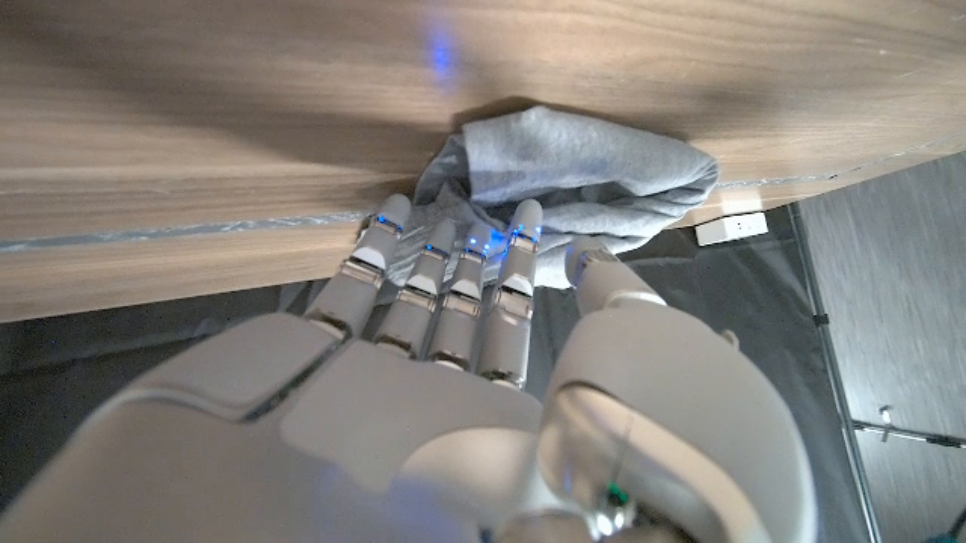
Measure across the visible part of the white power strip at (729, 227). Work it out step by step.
Physical span ≈ 16.3 cm
Opposite edges: (698, 234), (766, 221)
Span in the image = √((766 - 698)² + (234 - 221)²) = 69 px
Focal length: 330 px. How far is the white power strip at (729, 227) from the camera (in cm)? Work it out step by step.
Depth = focal length · physical span / span in the image = 330 · 16.3 / 69 = 78.0 cm
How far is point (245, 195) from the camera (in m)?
0.184
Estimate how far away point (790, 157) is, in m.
0.345
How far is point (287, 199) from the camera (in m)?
0.199
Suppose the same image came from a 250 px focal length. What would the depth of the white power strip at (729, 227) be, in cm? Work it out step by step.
Depth = focal length · physical span / span in the image = 250 · 16.3 / 69 = 59.1 cm
